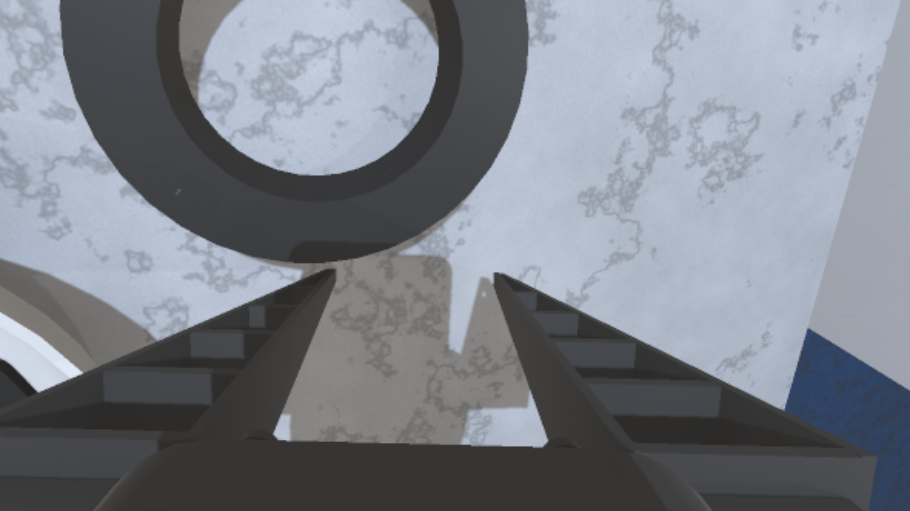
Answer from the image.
> How far left or right should I steer the arm to line up with the surface at [835, 211] (m)? No need to be exact. Format: JSON Use signs: + is right.
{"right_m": 0.19}
> fingertips to the surface at [878, 22] under 0.095 m? Format: JSON
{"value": false}
> Which direction along the image's vertical axis must the gripper shift to point at the surface at [835, 211]? Format: JSON
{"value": "up"}
> Forward gap along the approach axis between gripper tips and the surface at [835, 211] (m)? No need to be exact. Format: JSON
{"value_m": 0.06}
